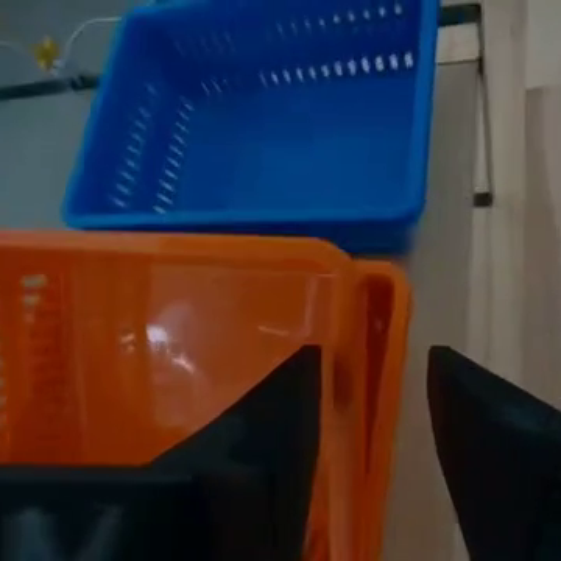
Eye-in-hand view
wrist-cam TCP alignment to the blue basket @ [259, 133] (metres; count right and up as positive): (-0.050, 0.041)
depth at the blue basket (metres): 0.258
